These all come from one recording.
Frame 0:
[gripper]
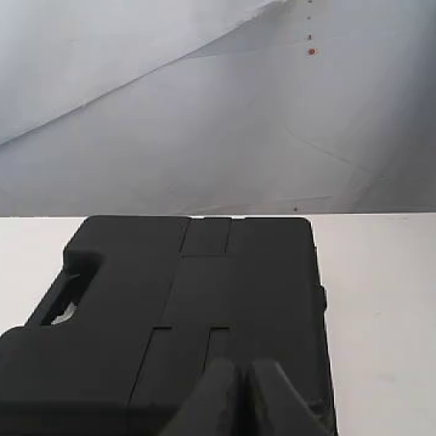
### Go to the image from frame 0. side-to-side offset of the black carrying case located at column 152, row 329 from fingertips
53 mm left

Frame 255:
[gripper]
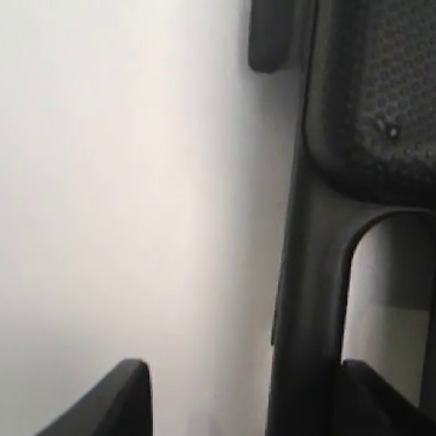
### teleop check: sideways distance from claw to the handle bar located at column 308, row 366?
13 mm right

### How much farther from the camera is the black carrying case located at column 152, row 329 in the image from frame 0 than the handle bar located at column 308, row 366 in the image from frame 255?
276 mm

